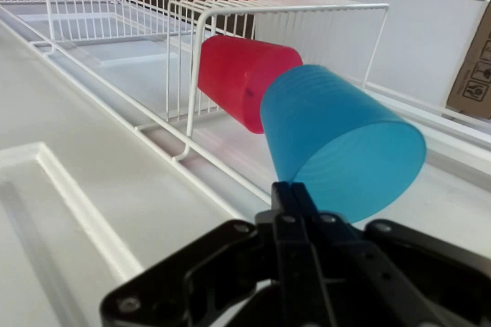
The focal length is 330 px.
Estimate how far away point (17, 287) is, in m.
0.180
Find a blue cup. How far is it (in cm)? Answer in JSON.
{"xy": [365, 174], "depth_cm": 18.4}
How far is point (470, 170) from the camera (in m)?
0.342
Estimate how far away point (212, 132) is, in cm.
35.3
